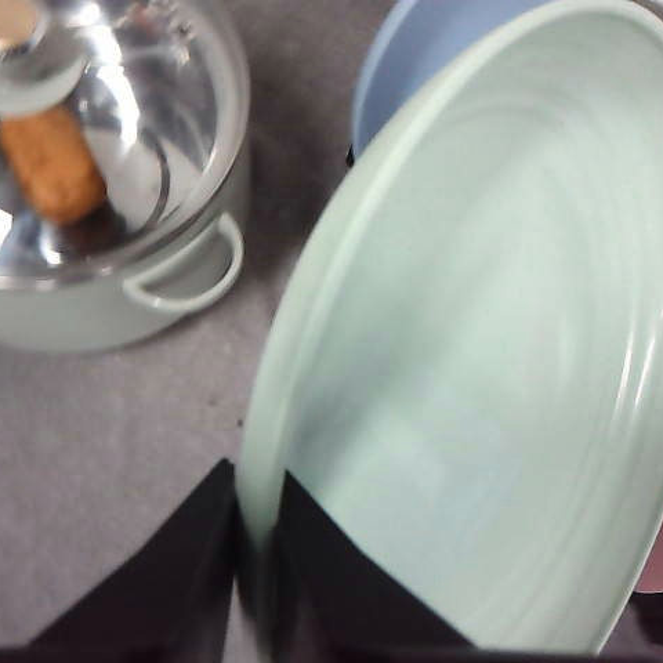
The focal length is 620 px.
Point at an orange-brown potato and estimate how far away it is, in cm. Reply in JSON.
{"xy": [49, 155], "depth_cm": 38.5}
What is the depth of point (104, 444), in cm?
42.4
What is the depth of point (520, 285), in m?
0.173
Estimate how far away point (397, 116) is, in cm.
10.5
